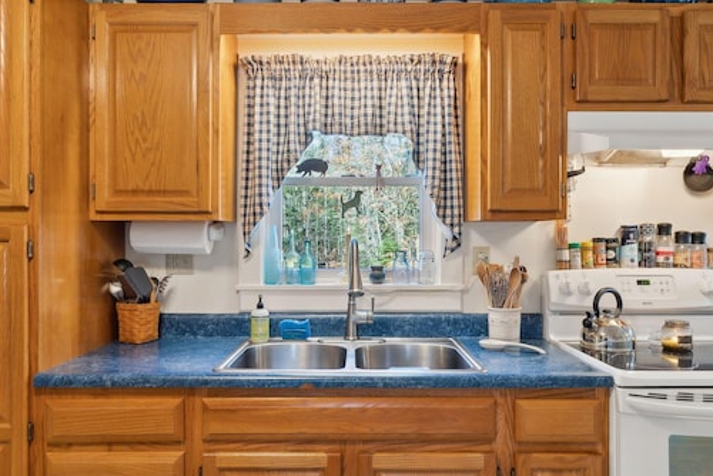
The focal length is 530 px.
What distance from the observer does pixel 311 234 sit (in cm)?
238

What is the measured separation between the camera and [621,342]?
1895 mm

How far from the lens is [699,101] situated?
1.95 meters

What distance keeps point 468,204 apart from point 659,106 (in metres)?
0.77

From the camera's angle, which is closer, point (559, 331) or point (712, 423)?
point (712, 423)

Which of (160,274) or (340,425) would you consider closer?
(340,425)

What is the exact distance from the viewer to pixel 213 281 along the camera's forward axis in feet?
7.53

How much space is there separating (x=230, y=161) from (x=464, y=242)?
1.05m

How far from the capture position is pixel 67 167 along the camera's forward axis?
5.95 feet

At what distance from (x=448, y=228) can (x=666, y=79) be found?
3.16 feet

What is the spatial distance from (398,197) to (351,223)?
0.24 metres

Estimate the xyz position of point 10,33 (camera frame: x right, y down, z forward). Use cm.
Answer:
(-107, -63, 163)

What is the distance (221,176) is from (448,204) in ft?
3.04

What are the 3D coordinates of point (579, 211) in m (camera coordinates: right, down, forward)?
(0.97, -0.11, 2.31)

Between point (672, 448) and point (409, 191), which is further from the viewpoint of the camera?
point (409, 191)

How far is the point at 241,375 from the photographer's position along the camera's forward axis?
161 cm

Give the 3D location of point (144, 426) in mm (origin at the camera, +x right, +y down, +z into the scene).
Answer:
(-647, 577, 1613)

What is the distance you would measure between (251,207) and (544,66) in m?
1.26

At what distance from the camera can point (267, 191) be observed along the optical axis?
7.22 ft

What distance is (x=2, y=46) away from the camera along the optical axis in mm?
1623

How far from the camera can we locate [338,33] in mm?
1988
